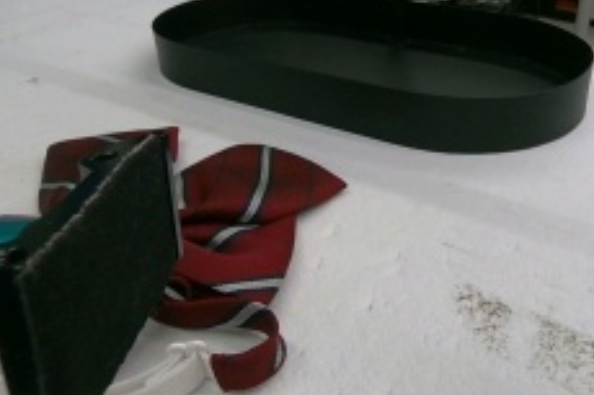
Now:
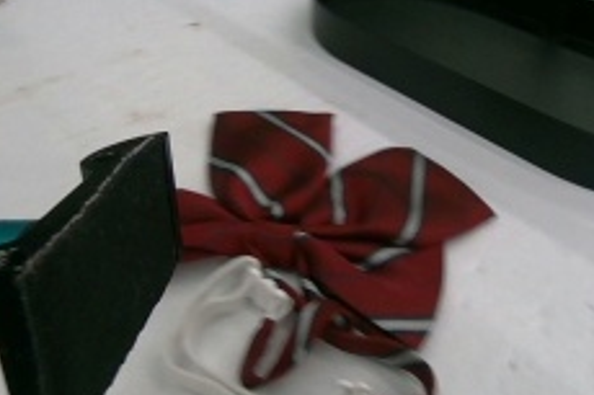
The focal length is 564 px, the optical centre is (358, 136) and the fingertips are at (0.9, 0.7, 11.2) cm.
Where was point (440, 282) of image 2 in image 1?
[292, 249]
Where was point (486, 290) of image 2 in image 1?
[341, 249]
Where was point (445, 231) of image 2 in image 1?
[294, 204]
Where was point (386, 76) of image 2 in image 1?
[237, 94]
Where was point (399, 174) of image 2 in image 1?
[244, 164]
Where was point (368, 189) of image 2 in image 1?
[209, 180]
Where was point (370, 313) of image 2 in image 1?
[211, 282]
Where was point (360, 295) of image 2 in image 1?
[199, 267]
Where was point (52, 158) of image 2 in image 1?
out of view
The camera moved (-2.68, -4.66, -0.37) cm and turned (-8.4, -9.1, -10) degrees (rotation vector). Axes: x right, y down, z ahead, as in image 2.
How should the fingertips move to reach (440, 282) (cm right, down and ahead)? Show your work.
Match in image 1: (292, 249)
Lens distortion: small
Corrected for the turn = (292, 249) rotated by (8.4, 9.1, 10) degrees = (371, 159)
Parallax in y = 159 − 282 = -123 px
Pixels from centre = 159 − 136 = 23 px
Depth = (focal length × move down − pixels from centre × move ahead) ÷ parallax = (564 × (-4.66) − 23 × (-0.37)) ÷ (-123) = (-2628.24 − (-8.51)) ÷ (-123) = -2619.73 ÷ (-123) = 21.3 cm
Right of the camera = (x − centre x) × depth ÷ focal length = (440 − 358) × 21.3 ÷ 564 = 3.1 cm
Down from the camera = (y − centre y) × depth ÷ focal length = (282 − 136) × 21.3 ÷ 564 = 5.5 cm
Offset = (right, down, depth) − fingertips = (3.1, 5.5, 21.3) − (0.9, 0.7, 11.2) = (2.2, 4.8, 10.1) cm
If I closed now, would that point be between the fingertips? no
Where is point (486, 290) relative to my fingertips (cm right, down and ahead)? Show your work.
Match in image 1: (341, 249)
Lens distortion: small
Corrected for the turn = (341, 249) rotated by (8.4, 9.1, 10) degrees = (418, 169)
Parallax in y = 169 − 290 = -121 px
Pixels from centre = 169 − 136 = 33 px
Depth = (focal length × move down − pixels from centre × move ahead) ÷ parallax = (564 × (-4.66) − 33 × (-0.37)) ÷ (-121) = (-2628.24 − (-12.21)) ÷ (-121) = -2616.03 ÷ (-121) = 21.6 cm
Right of the camera = (x − centre x) × depth ÷ focal length = (486 − 358) × 21.6 ÷ 564 = 4.9 cm
Down from the camera = (y − centre y) × depth ÷ focal length = (290 − 136) × 21.6 ÷ 564 = 5.9 cm
Offset = (right, down, depth) − fingertips = (4.9, 5.9, 21.6) − (0.9, 0.7, 11.2) = (4.0, 5.2, 10.4) cm
If I closed now, would that point be between the fingertips? no
